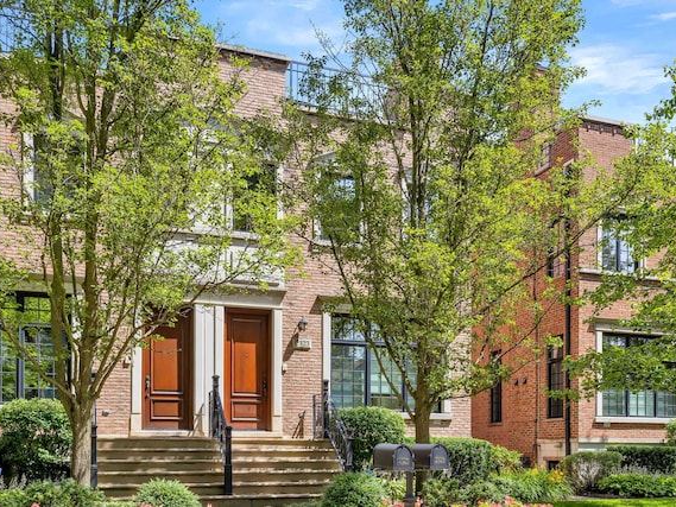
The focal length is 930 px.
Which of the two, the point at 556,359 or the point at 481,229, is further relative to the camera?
the point at 556,359

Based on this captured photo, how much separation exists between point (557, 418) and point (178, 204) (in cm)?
1463

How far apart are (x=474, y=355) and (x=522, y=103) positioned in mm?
11101

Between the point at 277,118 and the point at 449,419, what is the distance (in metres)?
8.54

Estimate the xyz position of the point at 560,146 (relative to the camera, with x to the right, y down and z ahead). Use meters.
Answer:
(5.65, -2.72, 23.78)

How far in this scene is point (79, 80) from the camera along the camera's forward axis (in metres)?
11.3

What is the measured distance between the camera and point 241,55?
17.9 m

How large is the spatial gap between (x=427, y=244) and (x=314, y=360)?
742 centimetres

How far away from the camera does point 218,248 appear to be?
1112 cm

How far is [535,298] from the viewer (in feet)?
47.6

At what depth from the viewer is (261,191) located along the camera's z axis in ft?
40.2

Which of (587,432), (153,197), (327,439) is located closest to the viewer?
(153,197)

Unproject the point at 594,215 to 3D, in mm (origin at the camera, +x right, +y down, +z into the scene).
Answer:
(3562, -528, 12994)

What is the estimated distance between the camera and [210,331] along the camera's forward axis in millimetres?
17392

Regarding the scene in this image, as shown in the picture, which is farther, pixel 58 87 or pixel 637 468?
pixel 637 468

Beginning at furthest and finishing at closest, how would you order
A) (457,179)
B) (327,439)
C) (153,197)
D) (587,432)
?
(587,432)
(327,439)
(457,179)
(153,197)

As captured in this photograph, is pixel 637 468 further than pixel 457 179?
Yes

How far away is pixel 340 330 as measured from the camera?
741 inches

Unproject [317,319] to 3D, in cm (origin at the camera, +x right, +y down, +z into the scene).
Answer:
(-40, 132, 1848)

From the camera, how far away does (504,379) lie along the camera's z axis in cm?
1291

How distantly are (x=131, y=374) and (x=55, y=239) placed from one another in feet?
21.3

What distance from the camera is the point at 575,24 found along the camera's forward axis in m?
12.6

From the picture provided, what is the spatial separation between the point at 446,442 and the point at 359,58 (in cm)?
816
